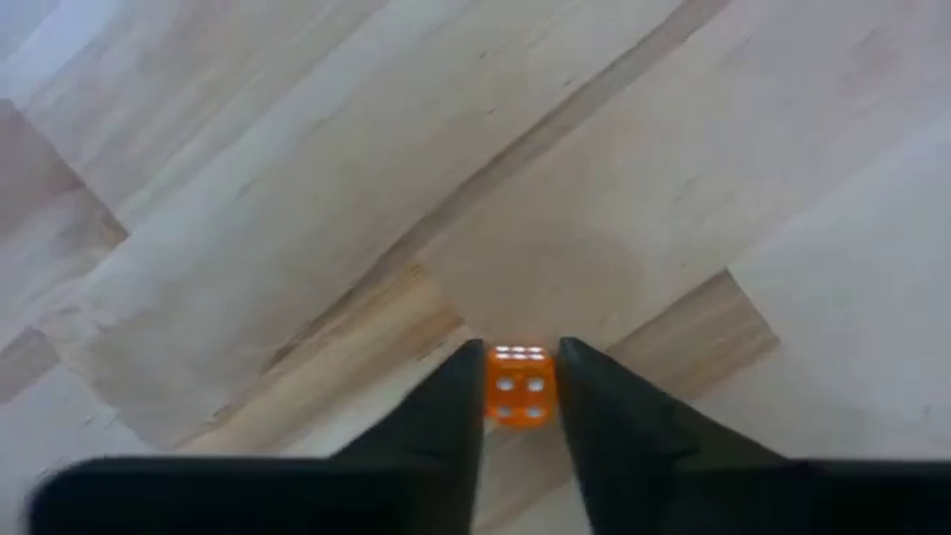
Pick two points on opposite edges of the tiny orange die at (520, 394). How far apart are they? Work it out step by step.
Physical size: about 1.7 cm
Edge pixels: (520, 347), (520, 427)
Apparent size = 427 - 347 = 80 px
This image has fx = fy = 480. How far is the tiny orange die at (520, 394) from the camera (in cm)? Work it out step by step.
Distance from the camera = focal length * physical size / apparent size = 480 * 1.7 / 80 = 10.2 cm
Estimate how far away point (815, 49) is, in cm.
9.5
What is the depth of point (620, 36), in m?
0.096
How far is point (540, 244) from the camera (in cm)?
10.4
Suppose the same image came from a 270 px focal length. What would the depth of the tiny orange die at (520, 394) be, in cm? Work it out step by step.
Distance from the camera = focal length * physical size / apparent size = 270 * 1.7 / 80 = 5.7 cm
